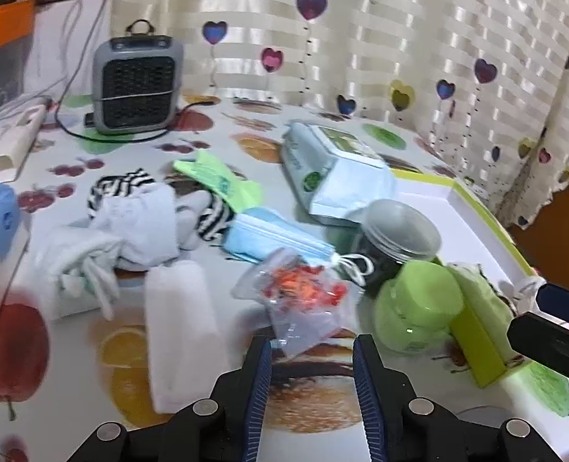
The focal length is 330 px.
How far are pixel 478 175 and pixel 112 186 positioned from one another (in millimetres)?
923

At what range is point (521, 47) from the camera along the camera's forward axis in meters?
0.571

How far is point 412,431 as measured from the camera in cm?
6.5

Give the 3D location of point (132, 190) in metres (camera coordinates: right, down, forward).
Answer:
(-0.136, -0.038, 0.268)

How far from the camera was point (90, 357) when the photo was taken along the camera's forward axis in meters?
0.173

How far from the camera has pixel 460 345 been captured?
0.790ft

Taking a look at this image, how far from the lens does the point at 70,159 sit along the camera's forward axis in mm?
330

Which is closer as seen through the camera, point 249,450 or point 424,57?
point 249,450

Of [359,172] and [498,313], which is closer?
[498,313]

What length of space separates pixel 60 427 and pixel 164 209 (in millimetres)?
166

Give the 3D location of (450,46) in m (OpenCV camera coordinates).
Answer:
(0.341, -0.406, 0.555)

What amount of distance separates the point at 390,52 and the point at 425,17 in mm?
117

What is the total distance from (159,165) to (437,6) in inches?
24.53

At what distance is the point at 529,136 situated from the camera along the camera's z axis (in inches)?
29.43

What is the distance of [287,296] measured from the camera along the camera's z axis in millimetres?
227

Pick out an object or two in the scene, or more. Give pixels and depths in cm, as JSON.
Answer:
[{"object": "green cloth", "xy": [218, 176], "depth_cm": 27.9}, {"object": "white folded cloth", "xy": [181, 325], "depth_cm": 18.8}, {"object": "striped sock", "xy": [125, 184], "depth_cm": 26.9}, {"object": "wipes pack", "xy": [327, 166], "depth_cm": 30.9}, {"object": "grey fan heater", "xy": [136, 83], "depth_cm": 34.9}]

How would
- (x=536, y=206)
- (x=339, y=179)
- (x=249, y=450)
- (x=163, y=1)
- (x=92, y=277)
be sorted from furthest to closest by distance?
(x=536, y=206) > (x=163, y=1) > (x=339, y=179) > (x=92, y=277) > (x=249, y=450)

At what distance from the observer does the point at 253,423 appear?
0.076m
